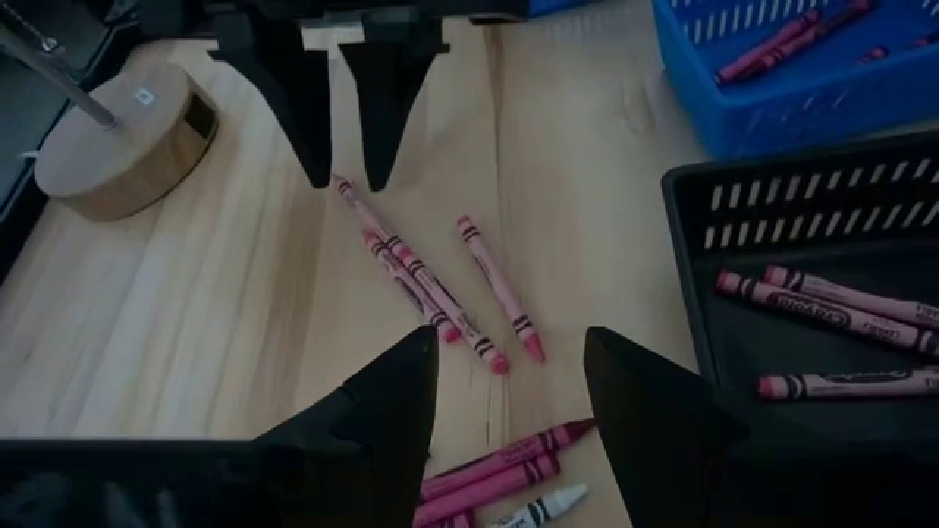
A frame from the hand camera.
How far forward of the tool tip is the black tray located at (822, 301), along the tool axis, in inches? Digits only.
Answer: 3.0
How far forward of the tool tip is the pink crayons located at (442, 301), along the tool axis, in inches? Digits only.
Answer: 4.8
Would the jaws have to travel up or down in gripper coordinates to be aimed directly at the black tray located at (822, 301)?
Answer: down
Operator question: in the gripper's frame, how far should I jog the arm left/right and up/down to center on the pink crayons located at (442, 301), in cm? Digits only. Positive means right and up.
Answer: [-2.6, -4.2]
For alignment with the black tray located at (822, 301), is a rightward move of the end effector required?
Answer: Yes
